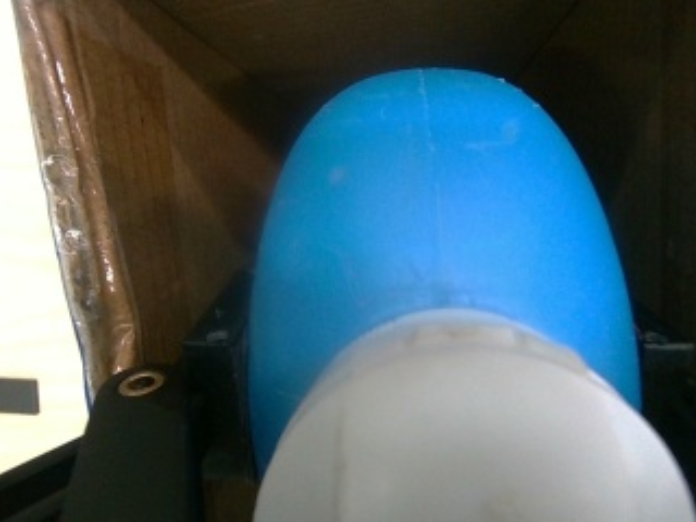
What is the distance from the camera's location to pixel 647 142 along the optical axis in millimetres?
88

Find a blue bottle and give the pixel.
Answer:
(444, 238)

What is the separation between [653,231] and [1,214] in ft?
1.036

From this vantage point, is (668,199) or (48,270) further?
(48,270)

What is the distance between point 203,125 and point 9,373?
263 mm

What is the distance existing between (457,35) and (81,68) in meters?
0.093

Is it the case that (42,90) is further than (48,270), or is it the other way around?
(48,270)

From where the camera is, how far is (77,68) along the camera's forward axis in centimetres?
6.8

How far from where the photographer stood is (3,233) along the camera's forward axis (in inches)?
10.76

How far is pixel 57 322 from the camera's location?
275 mm

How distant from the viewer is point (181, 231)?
93mm

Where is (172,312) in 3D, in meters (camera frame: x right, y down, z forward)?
(-0.029, 0.008, 0.079)

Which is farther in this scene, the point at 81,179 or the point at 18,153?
the point at 18,153

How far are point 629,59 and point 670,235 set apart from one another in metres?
0.037

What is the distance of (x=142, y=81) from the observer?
84 mm

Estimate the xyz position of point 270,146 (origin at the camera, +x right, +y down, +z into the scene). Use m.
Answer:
(-0.024, -0.035, 0.146)

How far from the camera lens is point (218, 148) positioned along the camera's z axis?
112 millimetres

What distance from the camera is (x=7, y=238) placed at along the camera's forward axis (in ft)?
0.896

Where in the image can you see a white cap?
(473, 425)
